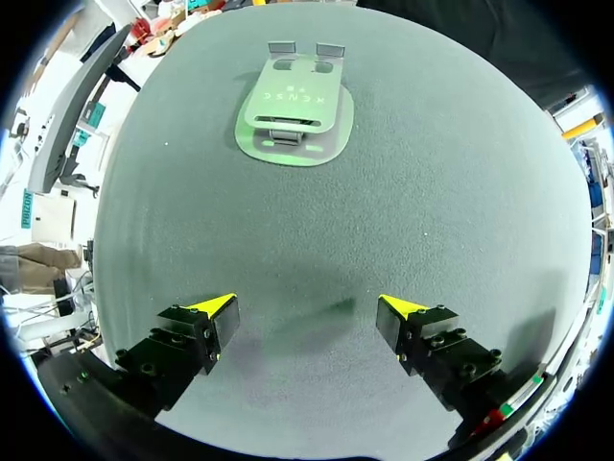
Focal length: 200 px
Give the depth of the point at column 148, row 129 relative to the camera. A rough figure will do.
5 inches.
Straight-line distance, the phone stand seen at column 293, row 109 to the point at column 332, row 268? A rough figure will do.
4 inches.
Compute the depth of the point at column 273, row 272 in camera coordinates. A rough figure will do.
5 inches.
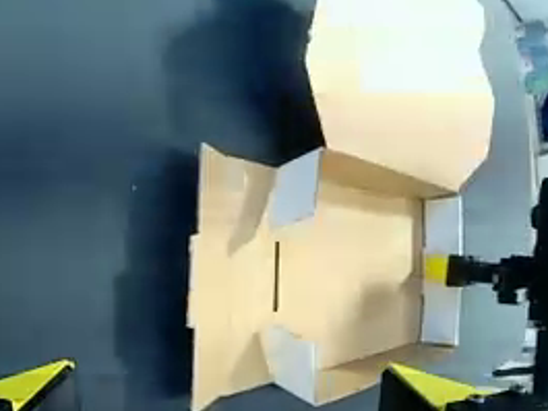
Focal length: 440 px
Give the depth of the point at column 468, row 124 relative to the camera. A rough figure will do.
14 inches.
Straight-line distance, the point at column 309, row 17 to the box seen at column 344, row 267? A rough figure will do.
8 inches.
Compute the depth of the box seen at column 344, row 267 in camera coordinates. A rough figure will do.
12 inches.
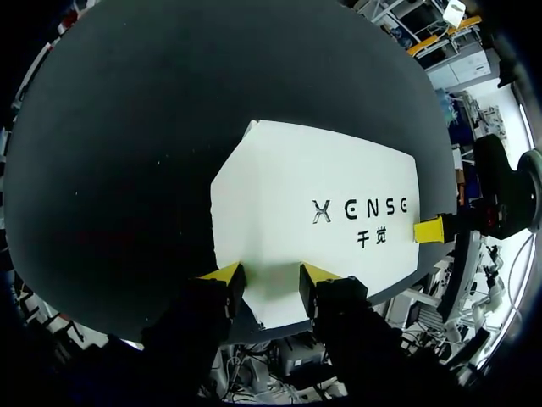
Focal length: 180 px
Give the depth of the box seen at column 313, row 203 relative to the camera. A rough figure will do.
4 inches.
Straight-line distance, the box seen at column 313, row 203 to the point at column 135, row 152? A rough figure will do.
6 inches.
Compute the depth of the point at column 278, row 118 in camera coordinates. A rough figure will do.
6 inches.
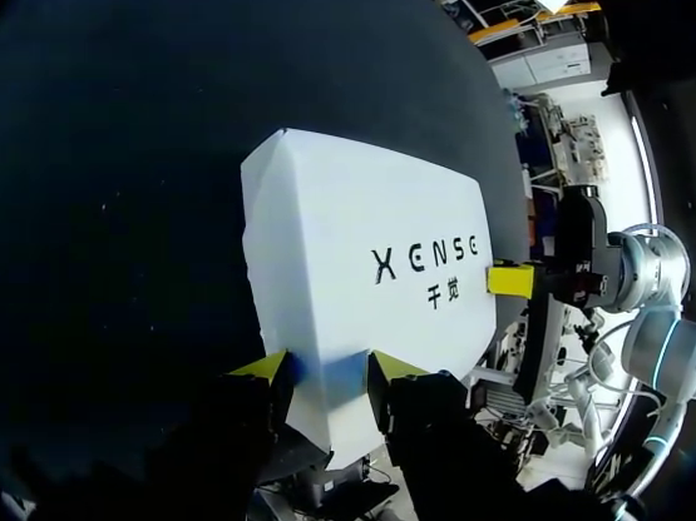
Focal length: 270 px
Give the depth of the box seen at column 355, row 276 relative to the camera. A rough figure will do.
4 inches.
Straight-line distance, the point at column 237, row 119 to the box seen at column 355, row 276? A rough figure will do.
4 inches.
Compute the depth of the point at column 502, row 236 in camera coordinates. A rough figure will do.
15 inches.
